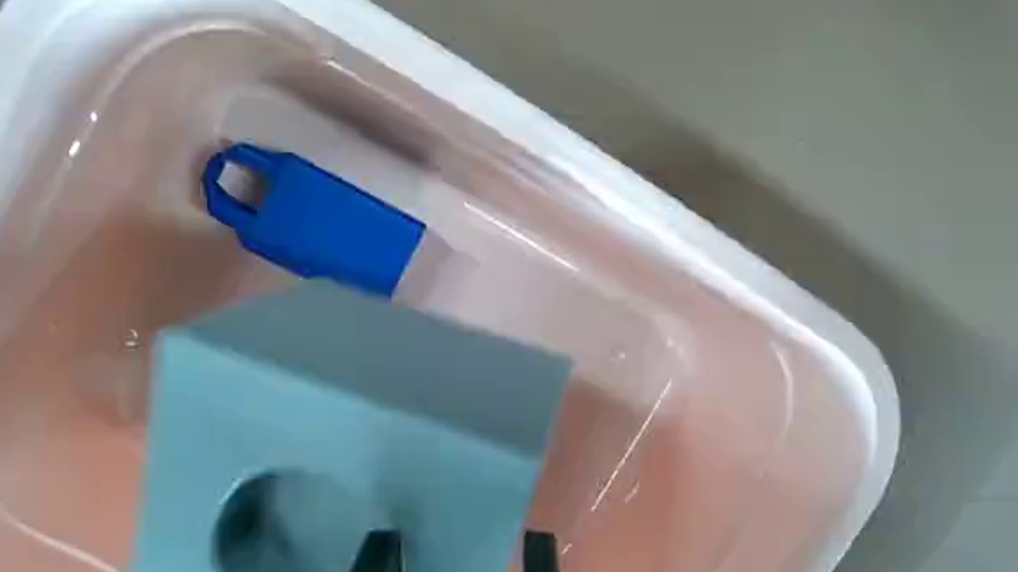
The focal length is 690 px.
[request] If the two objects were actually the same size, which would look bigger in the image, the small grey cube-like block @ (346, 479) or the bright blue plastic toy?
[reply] The small grey cube-like block
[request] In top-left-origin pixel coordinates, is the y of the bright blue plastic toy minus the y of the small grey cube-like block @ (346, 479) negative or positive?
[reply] Negative
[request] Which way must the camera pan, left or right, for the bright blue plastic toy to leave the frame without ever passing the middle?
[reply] Right
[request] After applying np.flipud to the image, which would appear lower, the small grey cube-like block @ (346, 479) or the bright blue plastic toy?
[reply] The bright blue plastic toy
